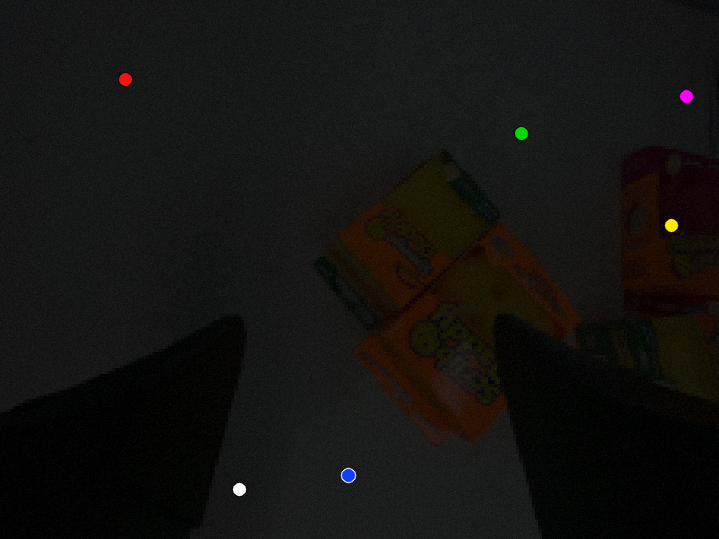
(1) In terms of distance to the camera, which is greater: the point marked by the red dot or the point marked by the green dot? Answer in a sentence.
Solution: Of the pair the point marked by the red dot and the point marked by the green dot, the one farther out is the point marked by the green dot.
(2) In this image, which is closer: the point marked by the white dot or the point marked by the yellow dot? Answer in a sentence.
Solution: Of the point marked by the white dot and the point marked by the yellow dot, the shallower in depth is the point marked by the white dot.
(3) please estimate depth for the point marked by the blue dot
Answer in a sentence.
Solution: As far as I can tell, the point marked by the blue dot is 32.6 cm from the camera.
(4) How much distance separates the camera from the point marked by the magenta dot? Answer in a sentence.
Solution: The distance between the lens and the point marked by the magenta dot is 48.1 cm.
